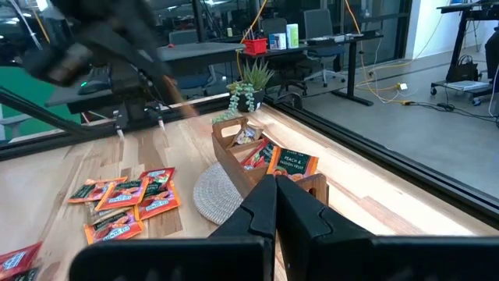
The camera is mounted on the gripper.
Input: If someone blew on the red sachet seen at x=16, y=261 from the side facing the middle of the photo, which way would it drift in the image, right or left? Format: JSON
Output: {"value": "left"}
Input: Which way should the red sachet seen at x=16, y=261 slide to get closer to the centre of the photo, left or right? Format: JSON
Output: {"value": "right"}
